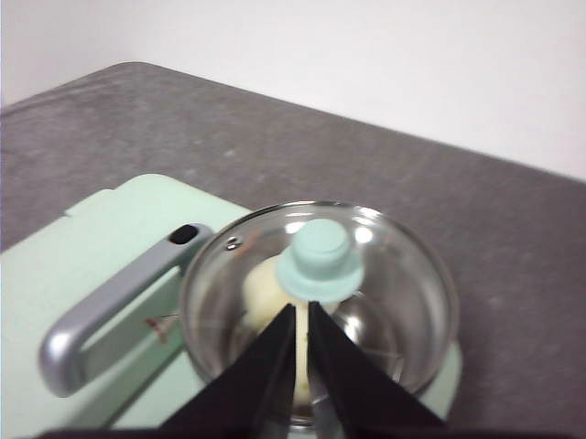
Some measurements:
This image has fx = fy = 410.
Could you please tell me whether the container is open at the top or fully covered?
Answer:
It is open at the top.
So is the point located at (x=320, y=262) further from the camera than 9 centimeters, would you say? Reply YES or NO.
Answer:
YES.
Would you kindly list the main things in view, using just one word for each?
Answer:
Pan, handle, gripper
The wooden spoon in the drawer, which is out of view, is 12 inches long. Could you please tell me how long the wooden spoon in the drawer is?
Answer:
12 inches
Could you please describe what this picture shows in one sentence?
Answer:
A shiny metal pan with a handle sits on a pale green surface, holding a pale yellow item and a rounded pale green item, with dark gripper jaws at the bottom edge.
